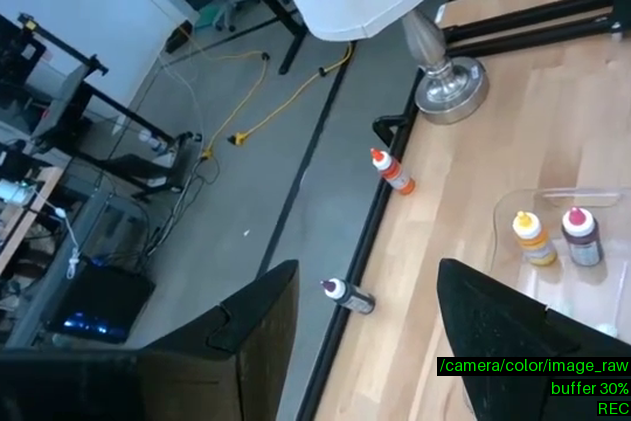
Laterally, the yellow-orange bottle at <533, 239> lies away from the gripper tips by 8 inches right.
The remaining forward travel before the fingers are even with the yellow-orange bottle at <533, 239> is 12 inches.
